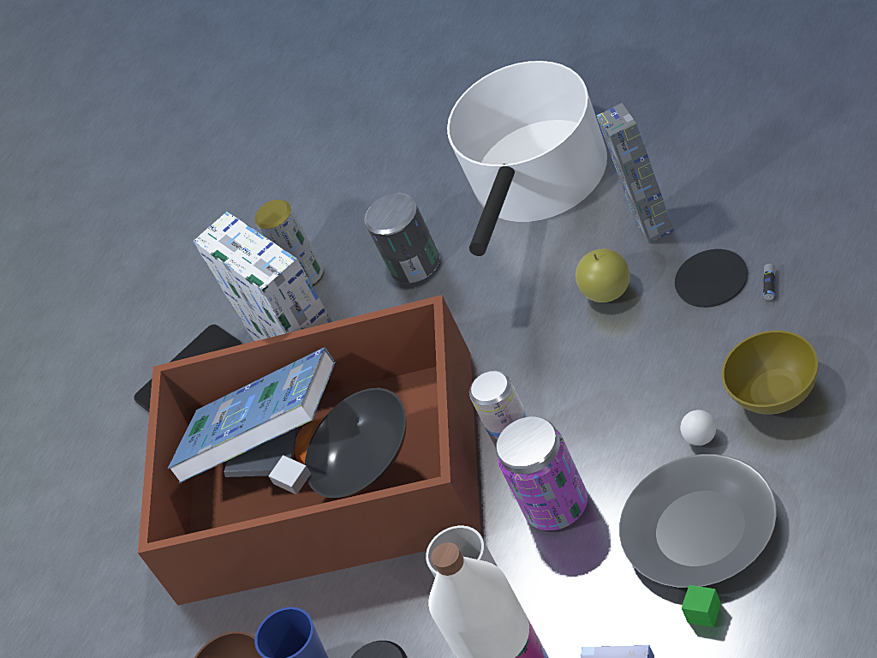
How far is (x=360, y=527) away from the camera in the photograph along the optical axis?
7.995 feet

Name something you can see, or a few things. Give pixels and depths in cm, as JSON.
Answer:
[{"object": "can", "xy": [289, 236], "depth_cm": 276.4}, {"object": "pot", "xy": [522, 130], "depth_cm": 290.0}]

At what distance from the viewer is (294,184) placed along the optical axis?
2990 millimetres

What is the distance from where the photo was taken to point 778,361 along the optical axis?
247.6 centimetres

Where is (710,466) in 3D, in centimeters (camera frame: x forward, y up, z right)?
(240.1, -16.3, 32.2)

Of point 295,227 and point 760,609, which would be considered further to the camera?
point 295,227

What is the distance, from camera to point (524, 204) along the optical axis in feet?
9.043

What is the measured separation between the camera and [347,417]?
255.0 cm

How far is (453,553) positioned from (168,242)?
3.542ft

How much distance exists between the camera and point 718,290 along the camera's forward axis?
259.0cm

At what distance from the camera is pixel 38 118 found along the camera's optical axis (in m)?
3.295

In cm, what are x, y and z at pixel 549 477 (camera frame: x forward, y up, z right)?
(235.7, -17.3, 12.9)

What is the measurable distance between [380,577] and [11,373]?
745 mm

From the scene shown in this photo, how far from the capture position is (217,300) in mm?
2883

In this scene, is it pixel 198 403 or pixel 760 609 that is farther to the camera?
pixel 198 403

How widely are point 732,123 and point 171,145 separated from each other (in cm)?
89.4

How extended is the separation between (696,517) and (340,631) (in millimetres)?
450

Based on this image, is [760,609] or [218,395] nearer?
[760,609]
